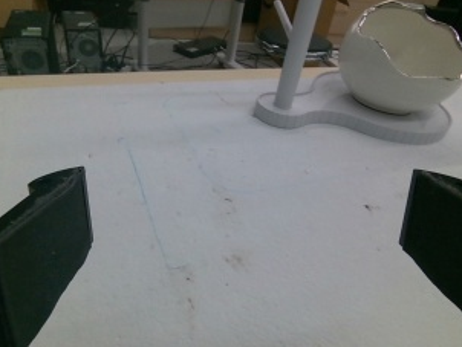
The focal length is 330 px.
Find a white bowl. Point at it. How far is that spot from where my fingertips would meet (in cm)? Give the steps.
Where the fingertips would meet: at (241, 185), depth ≈ 11.4 cm
White bowl: at (404, 58), depth ≈ 42.7 cm
Ahead = object depth − fingertip depth = 42.7 − 11.4 = 31.3 cm
Right of the fingertips ≈ 23.8 cm
Down from the fingertips ≈ -14.3 cm
Distance = √(ahead² + right² + down²) = √(31.3² + 23.8² + (-14.3)²) = 41.8 cm
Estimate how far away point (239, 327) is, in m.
0.178
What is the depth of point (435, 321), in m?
0.194
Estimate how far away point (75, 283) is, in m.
0.187
